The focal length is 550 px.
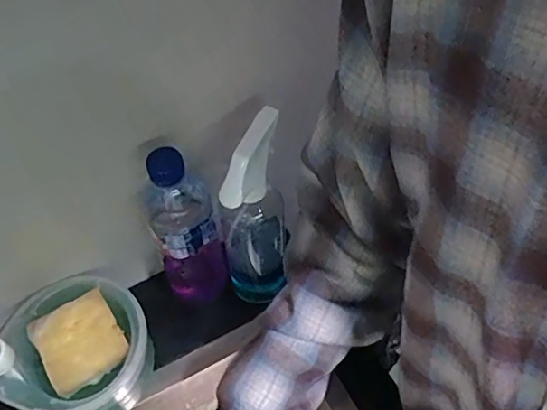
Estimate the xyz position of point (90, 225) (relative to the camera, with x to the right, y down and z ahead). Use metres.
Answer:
(-0.181, 0.020, 0.538)

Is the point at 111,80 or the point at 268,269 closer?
the point at 111,80

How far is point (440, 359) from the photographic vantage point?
406 mm

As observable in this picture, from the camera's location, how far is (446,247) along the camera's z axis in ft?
1.061

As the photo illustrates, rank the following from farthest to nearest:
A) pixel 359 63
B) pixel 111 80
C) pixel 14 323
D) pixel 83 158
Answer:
pixel 14 323 → pixel 83 158 → pixel 111 80 → pixel 359 63

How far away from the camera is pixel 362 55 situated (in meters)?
0.339

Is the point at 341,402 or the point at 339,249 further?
the point at 341,402

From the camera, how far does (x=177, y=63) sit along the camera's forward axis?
0.462 metres

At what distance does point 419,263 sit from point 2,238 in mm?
374

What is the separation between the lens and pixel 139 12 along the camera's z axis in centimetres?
39.6

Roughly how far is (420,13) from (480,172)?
0.086m

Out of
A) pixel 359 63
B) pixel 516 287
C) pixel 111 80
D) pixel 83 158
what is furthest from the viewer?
pixel 83 158

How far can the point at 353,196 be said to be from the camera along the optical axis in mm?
431

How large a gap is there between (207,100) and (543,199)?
33.0cm

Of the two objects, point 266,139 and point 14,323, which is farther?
point 14,323

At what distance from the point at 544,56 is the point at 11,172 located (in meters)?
0.395

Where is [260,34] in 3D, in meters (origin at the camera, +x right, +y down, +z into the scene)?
(-0.012, -0.155, 0.496)

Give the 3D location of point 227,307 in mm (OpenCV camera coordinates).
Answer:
(-53, 118, 625)

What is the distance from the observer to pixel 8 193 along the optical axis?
465 mm

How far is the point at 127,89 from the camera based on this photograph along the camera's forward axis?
447mm

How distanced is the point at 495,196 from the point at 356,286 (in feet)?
0.687

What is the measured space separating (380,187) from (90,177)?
26.0cm

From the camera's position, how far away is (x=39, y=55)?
0.364m
